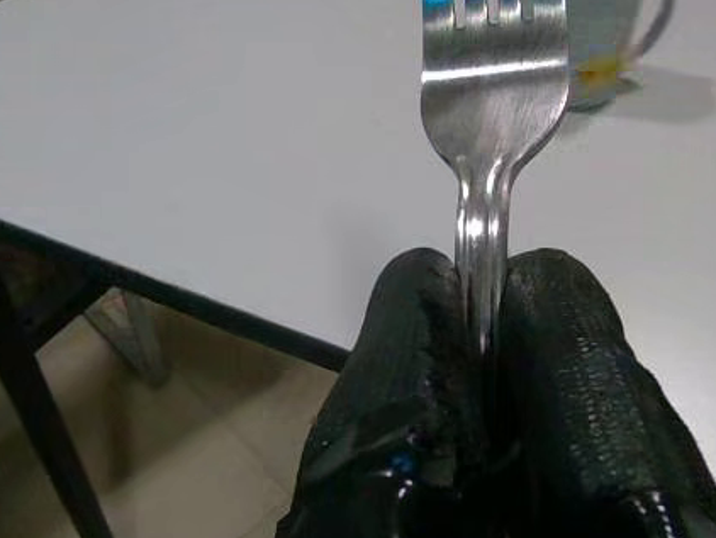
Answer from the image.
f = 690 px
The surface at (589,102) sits 43.2 cm from the camera.
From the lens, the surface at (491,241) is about 10.0 cm away.
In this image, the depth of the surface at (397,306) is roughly 7.8 cm.
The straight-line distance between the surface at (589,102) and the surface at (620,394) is 40.8 cm.
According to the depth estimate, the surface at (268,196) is 36.7 cm from the camera.
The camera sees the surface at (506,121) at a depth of 11.1 cm.
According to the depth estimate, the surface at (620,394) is 6.3 cm from the camera.
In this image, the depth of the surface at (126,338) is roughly 117.7 cm.
